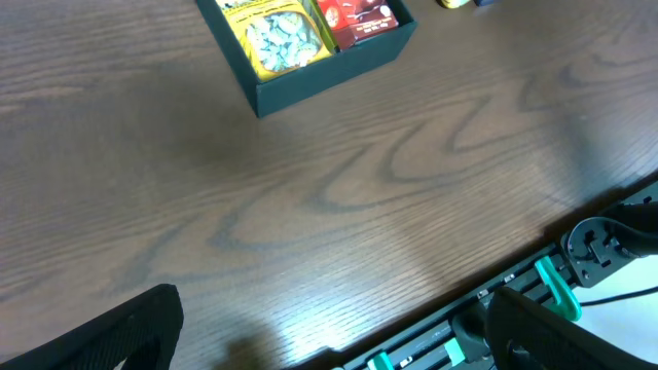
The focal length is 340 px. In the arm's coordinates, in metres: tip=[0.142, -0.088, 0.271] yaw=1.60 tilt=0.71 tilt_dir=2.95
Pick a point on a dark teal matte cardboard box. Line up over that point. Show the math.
Dark teal matte cardboard box: at (272, 94)
Going straight down, the gripper lands at: (281, 275)
Offset right in the picture ≈ -0.020 m
Offset up in the picture ≈ 0.190 m
Picture right, in the arm's axes = (cos(yaw), sin(yaw)) = (cos(1.60), sin(1.60)) = (-0.029, 1.000)
Picture up, in the arm's axes = (-sin(yaw), cos(yaw)) = (-1.000, -0.029)
Move = offset right × picture right + offset up × picture up = -0.020 × (-0.029, 1.000) + 0.190 × (-1.000, -0.029) = (-0.189, -0.026) m
Target = tip + move = (0.142, -0.088) + (-0.189, -0.026) = (-0.047, -0.114) m
Distance to move = √((-0.189)² + (-0.026)²) = 0.191 m
Lined up before the move (within 0.02 m)? 0.191 ≥ 0.02, so no
